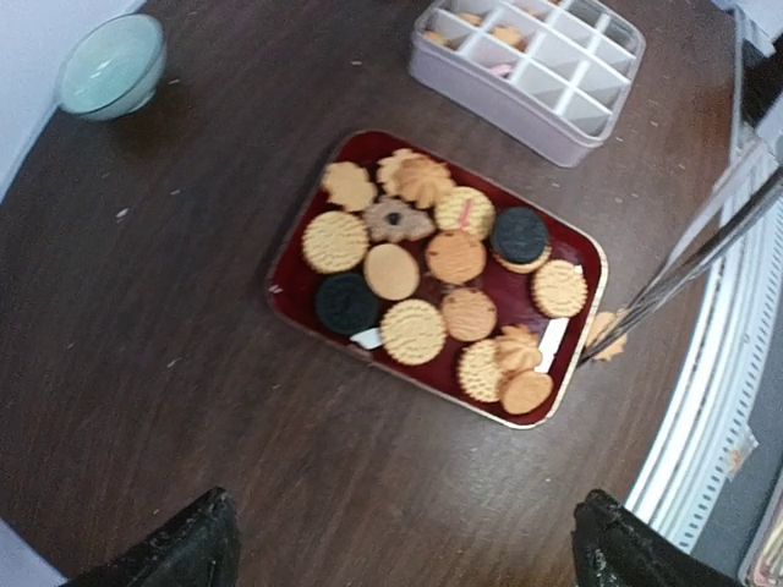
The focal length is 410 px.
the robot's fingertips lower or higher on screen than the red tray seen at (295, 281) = lower
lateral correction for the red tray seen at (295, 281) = left
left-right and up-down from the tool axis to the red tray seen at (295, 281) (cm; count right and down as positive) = (-8, 2)
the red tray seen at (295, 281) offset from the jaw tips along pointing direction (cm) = 22
